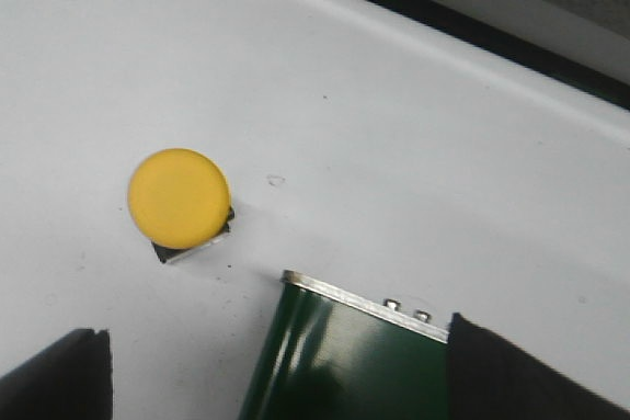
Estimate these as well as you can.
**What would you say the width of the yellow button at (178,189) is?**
1.5 in

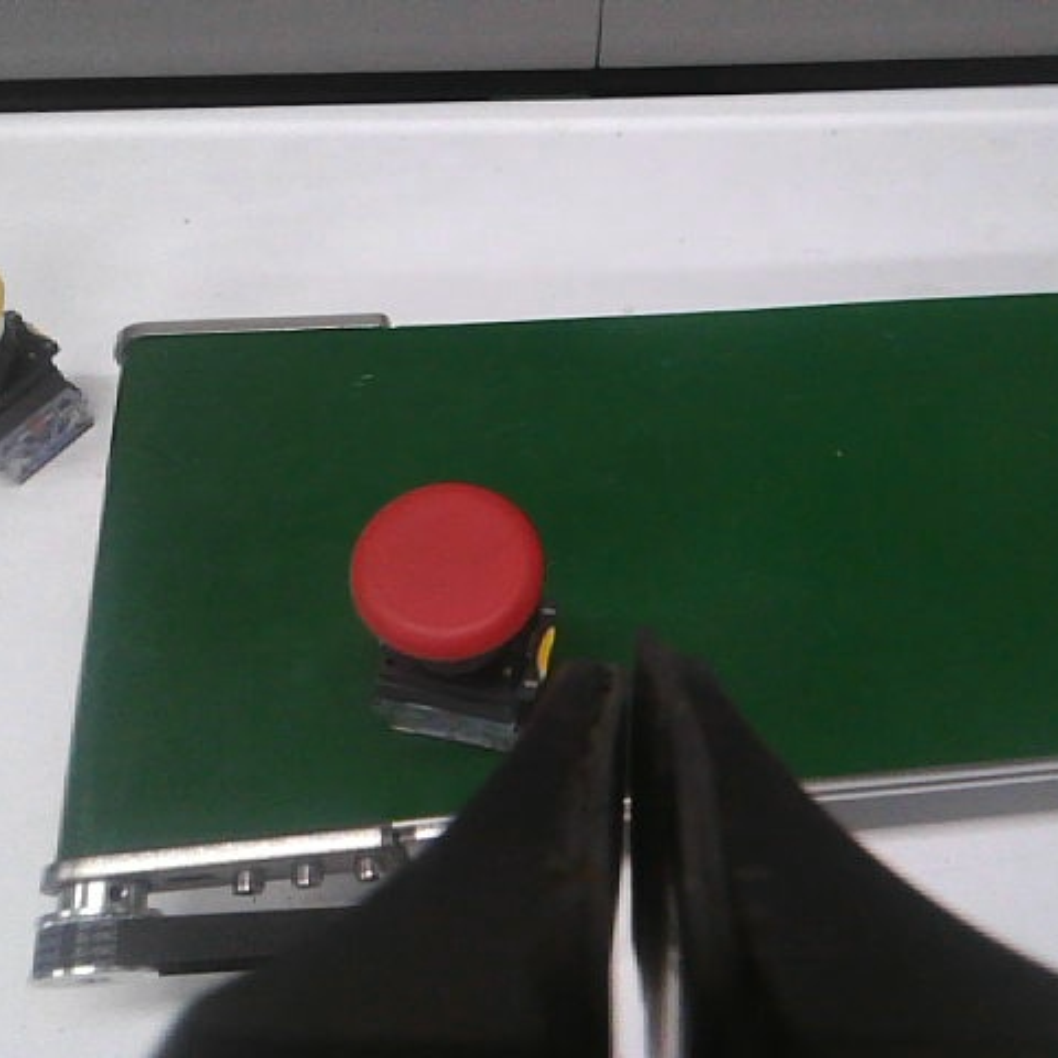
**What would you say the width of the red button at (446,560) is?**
1.6 in

